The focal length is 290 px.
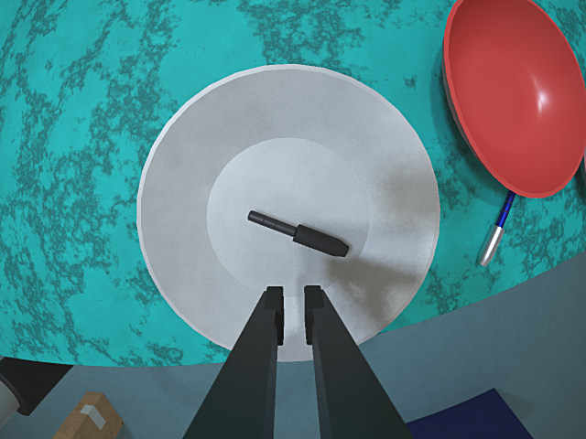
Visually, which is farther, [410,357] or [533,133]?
[410,357]

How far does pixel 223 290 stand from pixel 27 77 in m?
0.254

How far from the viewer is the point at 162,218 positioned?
16.0 centimetres

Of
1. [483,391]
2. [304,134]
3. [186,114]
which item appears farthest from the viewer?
[483,391]

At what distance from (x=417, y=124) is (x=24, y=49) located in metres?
0.340

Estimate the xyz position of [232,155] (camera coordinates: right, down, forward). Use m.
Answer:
(-0.036, -0.038, 0.165)

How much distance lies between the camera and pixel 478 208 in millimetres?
178

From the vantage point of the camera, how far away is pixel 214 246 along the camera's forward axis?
0.177 metres

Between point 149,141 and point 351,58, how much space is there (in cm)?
14.0

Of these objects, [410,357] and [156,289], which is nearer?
[156,289]

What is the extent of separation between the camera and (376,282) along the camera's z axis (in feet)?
0.573

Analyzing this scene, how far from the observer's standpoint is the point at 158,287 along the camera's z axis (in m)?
0.161

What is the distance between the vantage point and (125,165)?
17.0cm

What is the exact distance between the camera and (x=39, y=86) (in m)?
0.153

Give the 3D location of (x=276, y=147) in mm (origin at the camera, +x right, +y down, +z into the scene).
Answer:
(-10, -42, 165)

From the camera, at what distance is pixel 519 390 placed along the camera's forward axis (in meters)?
1.064

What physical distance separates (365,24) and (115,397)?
161.1 cm
